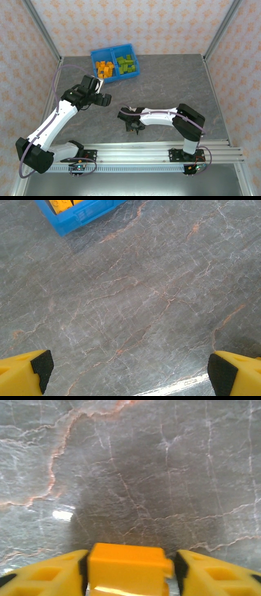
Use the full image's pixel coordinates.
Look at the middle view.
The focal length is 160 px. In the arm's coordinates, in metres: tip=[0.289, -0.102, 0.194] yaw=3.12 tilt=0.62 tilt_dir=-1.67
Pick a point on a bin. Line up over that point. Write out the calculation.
Bin: pixel (81, 216)
Where the gripper would land: (126, 336)
Gap right in the image: about -0.073 m
Gap up in the image: about 0.196 m
Image right, in the arm's axes = (cos(yaw), sin(yaw)) = (cos(3.12), sin(3.12)) = (-1.000, 0.022)
Image up, in the arm's axes = (-sin(yaw), cos(yaw)) = (-0.022, -1.000)
Move = gap right * image right + gap up * image up = -0.073 * (-1.000, 0.022) + 0.196 * (-0.022, -1.000) = (0.069, -0.198) m
Goal = tip + move = (0.289, -0.102) + (0.069, -0.198) = (0.358, -0.300) m
Length of the move = sqrt(0.069^2 + (-0.198)^2) = 0.210 m
Already lined up (within 0.02 m)? 0.210 >= 0.02, so no
